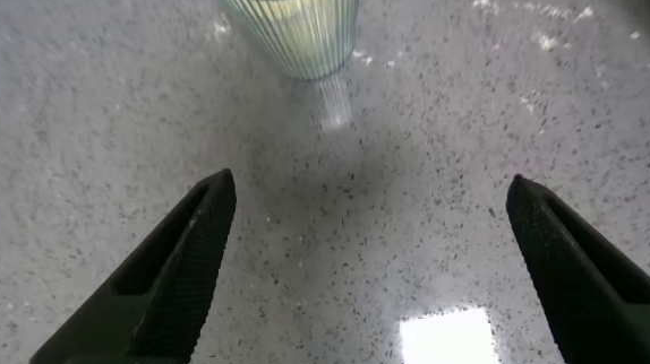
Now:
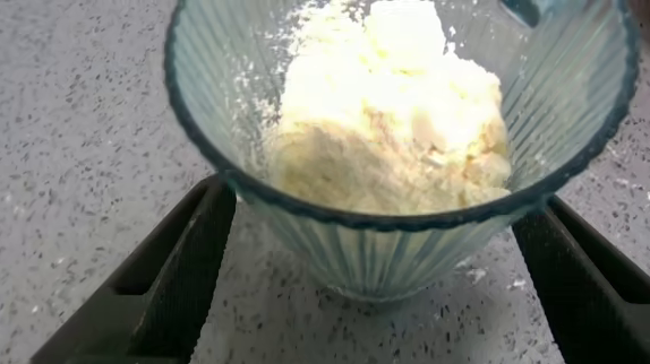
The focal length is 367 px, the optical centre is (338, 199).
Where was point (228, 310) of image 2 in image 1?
[228, 96]
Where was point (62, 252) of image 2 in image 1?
[121, 74]
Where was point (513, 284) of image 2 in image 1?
[389, 65]
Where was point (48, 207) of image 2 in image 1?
[101, 47]
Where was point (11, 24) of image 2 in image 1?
out of view
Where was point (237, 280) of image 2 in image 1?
[230, 79]
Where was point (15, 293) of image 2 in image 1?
[102, 100]
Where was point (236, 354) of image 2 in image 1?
[237, 117]
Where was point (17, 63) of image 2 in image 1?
out of view
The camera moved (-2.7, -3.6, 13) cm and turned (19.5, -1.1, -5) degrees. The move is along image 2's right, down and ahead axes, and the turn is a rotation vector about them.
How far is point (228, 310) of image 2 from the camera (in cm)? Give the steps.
In image 1: (228, 96)
Lens distortion: small
Corrected for the turn = (228, 96) rotated by (-19.5, 1.1, 5) degrees = (243, 215)
Parallax in y = 215 − 310 = -95 px
Pixels from centre = 215 − 199 = 16 px
Depth = (focal length × move down − pixels from centre × move ahead) ÷ parallax = (367 × (-3.6) − 16 × 13) ÷ (-95) = (-1321.2 − 208) ÷ (-95) = -1529.2 ÷ (-95) = 16.1 cm
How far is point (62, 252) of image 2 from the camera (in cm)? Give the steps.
In image 1: (121, 74)
Lens distortion: small
Corrected for the turn = (121, 74) rotated by (-19.5, 1.1, 5) degrees = (149, 187)
Parallax in x = 149 − 62 = 87 px
Pixels from centre = 149 − 338 = -189 px
Depth = (focal length × move right − pixels from centre × move ahead) ÷ parallax = (367 × (-2.7) − (-189) × 13) ÷ 87 = (-990.9 − (-2457)) ÷ 87 = 1466.1 ÷ 87 = 16.9 cm
